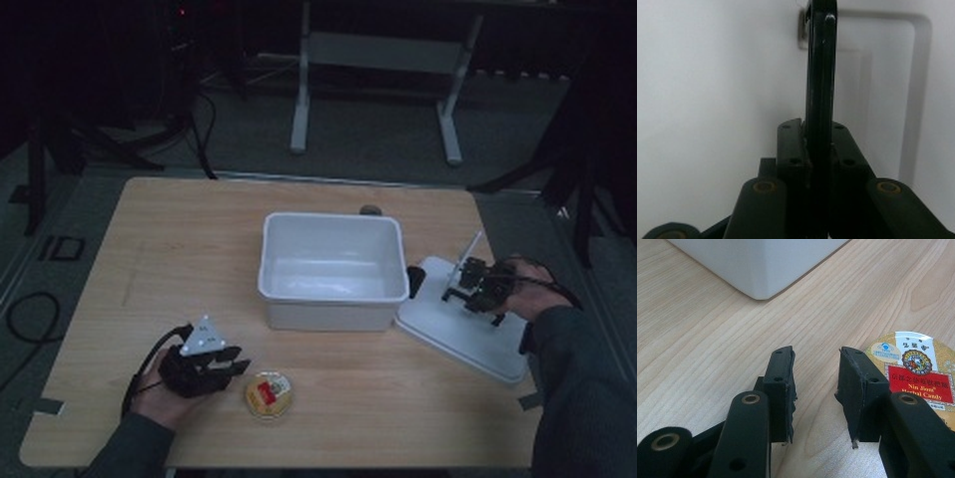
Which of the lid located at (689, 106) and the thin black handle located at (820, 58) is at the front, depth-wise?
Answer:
The thin black handle
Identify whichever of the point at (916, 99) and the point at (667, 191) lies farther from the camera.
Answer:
The point at (916, 99)
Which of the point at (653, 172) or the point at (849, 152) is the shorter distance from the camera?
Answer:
The point at (849, 152)
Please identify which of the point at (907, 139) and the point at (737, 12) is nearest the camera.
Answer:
The point at (737, 12)
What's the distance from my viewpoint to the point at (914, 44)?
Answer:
15.6cm
